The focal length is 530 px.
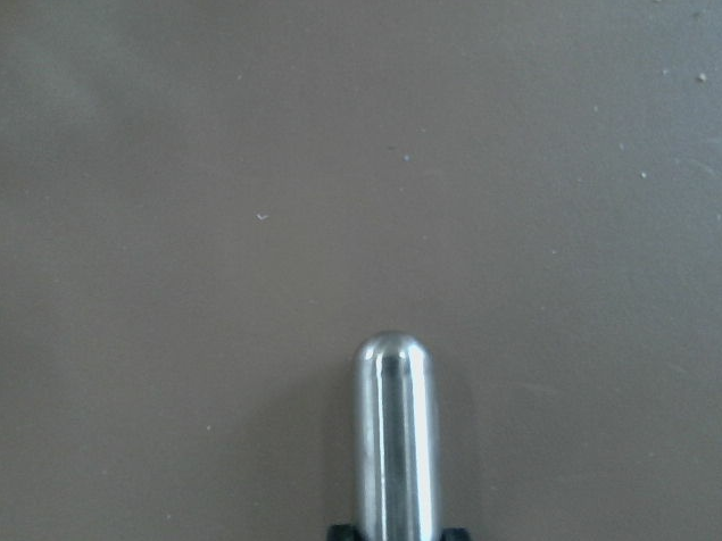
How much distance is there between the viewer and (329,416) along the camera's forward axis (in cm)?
16.5

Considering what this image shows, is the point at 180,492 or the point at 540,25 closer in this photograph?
the point at 180,492

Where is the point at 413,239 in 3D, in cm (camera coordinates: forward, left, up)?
(17.3, -1.7, 1.0)

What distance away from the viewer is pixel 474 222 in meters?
0.173

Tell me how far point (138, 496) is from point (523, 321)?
13.2cm

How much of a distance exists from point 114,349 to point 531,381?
0.435 ft

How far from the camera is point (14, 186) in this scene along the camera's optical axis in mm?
177

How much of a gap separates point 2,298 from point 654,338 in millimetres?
210

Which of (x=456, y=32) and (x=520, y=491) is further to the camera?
(x=456, y=32)

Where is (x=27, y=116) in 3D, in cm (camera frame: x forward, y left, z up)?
(18.0, 11.4, 5.3)

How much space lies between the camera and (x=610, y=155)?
17.6 cm

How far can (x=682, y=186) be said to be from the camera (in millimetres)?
174

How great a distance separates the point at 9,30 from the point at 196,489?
0.557 ft

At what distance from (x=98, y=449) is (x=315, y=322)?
78mm

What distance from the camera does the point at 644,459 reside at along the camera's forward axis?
0.162 m

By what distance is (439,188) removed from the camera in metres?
0.175

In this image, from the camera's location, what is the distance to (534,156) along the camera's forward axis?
0.579 ft

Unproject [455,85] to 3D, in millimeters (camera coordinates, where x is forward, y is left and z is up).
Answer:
(180, -32, 63)

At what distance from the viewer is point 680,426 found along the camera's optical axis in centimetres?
16.4

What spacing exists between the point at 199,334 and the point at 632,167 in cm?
15.2
